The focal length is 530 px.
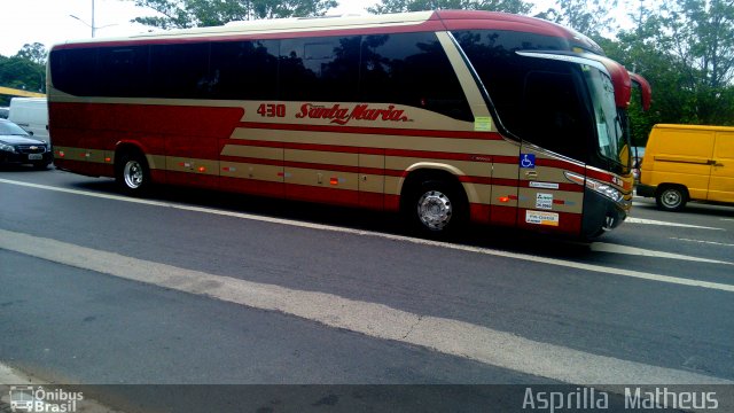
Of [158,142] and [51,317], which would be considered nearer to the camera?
[51,317]

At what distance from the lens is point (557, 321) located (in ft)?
16.8

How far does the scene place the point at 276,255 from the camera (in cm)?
733

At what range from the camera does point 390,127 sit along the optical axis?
352 inches

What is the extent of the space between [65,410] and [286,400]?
1.40 meters

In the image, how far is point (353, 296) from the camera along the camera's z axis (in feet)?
18.6

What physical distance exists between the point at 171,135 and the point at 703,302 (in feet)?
33.5

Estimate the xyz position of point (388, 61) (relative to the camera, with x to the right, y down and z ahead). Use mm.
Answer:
(357, -2439, 8844)

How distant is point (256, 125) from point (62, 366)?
7.05m

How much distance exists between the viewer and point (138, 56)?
11820mm

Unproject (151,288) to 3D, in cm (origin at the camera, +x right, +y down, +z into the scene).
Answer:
(-232, 89, 568)

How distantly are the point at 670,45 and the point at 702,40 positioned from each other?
155 cm

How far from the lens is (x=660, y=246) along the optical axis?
909 centimetres

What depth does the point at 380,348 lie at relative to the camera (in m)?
4.39

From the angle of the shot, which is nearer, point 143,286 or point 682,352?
point 682,352

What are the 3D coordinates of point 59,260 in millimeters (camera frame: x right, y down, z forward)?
(-3894, 689, 6652)

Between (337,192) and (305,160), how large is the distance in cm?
92

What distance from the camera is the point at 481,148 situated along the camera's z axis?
8195mm

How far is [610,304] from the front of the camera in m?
5.72

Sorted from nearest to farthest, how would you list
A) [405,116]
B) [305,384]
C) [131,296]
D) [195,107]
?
[305,384], [131,296], [405,116], [195,107]

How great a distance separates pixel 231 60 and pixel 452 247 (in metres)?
5.89

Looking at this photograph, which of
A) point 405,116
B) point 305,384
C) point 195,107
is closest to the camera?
point 305,384

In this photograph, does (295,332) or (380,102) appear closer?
(295,332)
